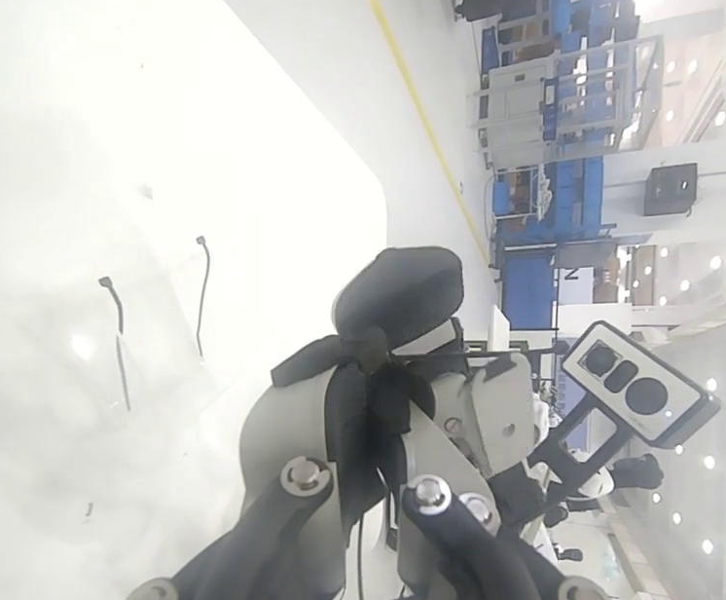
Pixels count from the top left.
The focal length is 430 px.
* **the spot at pixel [630, 103] depth (from camera) (cm):** 486
* **the spot at pixel [367, 148] depth (cm):** 258
* **camera-to-spot at pixel [708, 23] distance (cm):** 512
* **the spot at pixel [630, 103] / the spot at pixel [469, 75] distance (cm):** 169
